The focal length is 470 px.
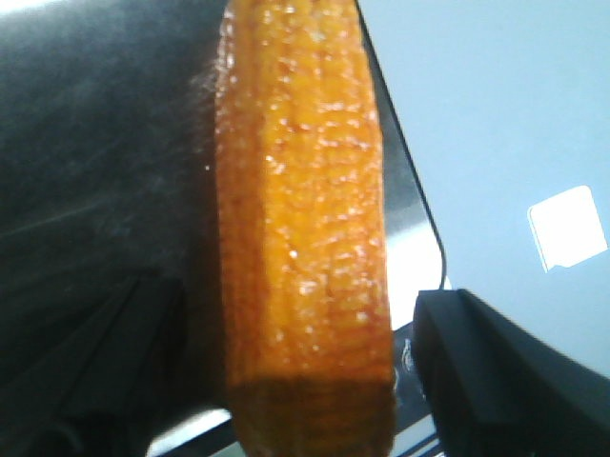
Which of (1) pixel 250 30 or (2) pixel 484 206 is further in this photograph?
(2) pixel 484 206

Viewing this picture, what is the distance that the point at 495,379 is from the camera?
0.081 meters

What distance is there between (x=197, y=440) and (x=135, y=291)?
2.32 inches

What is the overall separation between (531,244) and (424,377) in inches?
5.66

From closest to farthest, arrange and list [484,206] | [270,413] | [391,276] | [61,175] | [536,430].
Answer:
1. [536,430]
2. [270,413]
3. [61,175]
4. [391,276]
5. [484,206]

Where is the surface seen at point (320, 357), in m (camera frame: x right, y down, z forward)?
(0.003, 0.030, 0.092)

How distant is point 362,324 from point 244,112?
0.052 meters

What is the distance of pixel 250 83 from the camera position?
0.337ft

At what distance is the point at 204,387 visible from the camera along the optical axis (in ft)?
0.431

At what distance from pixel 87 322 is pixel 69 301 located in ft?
0.116

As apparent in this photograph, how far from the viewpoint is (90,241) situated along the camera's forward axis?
0.123 meters

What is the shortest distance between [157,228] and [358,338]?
0.065 metres

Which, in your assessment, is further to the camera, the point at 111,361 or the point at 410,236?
the point at 410,236

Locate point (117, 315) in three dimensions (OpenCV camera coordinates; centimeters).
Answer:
(-3.7, 2.1, 9.3)

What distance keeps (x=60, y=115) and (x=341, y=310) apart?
8.8 centimetres

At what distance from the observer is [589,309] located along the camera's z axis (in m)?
0.230

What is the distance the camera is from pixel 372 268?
10.1 cm

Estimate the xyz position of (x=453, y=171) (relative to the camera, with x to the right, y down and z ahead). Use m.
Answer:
(0.065, -0.016, 0.207)

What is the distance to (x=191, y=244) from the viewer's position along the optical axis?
0.131 metres

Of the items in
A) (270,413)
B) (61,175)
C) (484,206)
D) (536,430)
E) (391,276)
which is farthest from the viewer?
(484,206)

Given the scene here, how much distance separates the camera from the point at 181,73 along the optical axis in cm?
13.3

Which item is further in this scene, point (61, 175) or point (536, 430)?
point (61, 175)

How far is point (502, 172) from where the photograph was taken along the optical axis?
21.6cm
